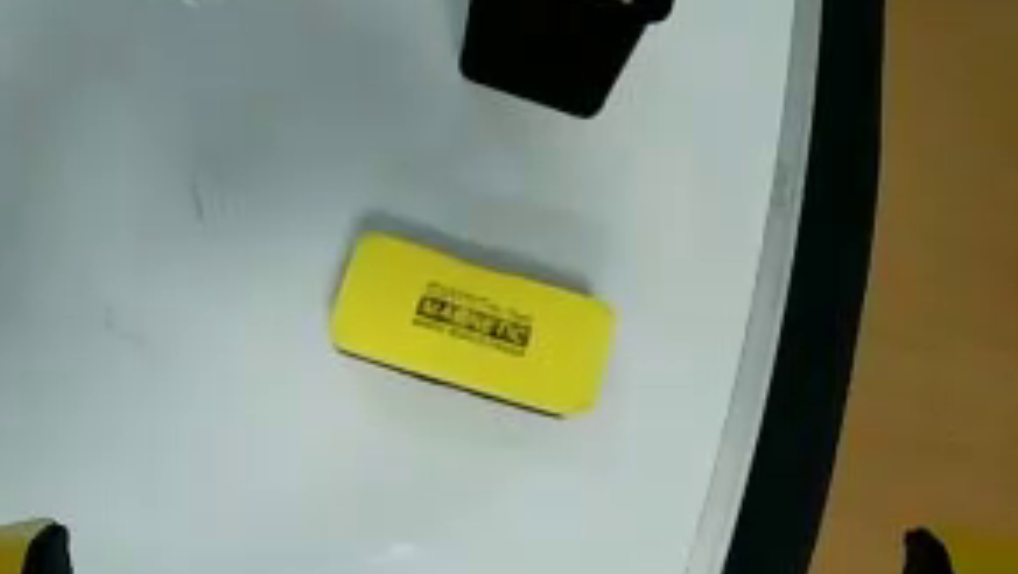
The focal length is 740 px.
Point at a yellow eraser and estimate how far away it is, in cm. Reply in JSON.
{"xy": [418, 309], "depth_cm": 28.7}
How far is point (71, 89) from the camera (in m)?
0.33
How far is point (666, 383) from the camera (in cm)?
31.6
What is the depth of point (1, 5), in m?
0.34
